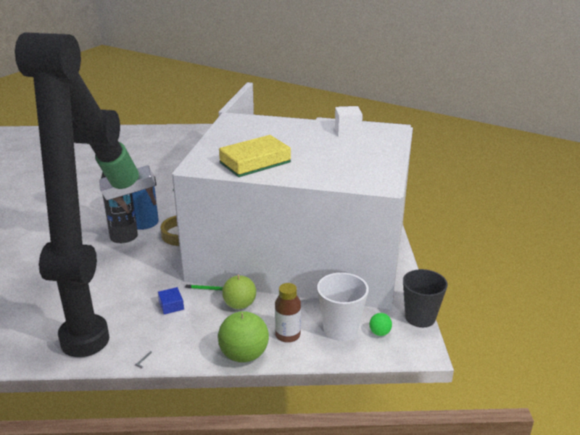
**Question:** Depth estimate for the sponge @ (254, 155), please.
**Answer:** ~1128 millimeters

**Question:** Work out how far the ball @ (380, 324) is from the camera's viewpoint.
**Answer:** ~1092 millimeters

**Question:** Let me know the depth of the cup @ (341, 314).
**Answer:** ~1063 millimeters

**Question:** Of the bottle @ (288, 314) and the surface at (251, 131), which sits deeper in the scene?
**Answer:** the surface at (251, 131)

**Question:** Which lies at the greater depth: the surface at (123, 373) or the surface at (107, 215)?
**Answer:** the surface at (107, 215)

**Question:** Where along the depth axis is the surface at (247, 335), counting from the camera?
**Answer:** ~1016 millimeters

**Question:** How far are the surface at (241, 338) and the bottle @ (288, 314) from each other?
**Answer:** ~97 millimeters

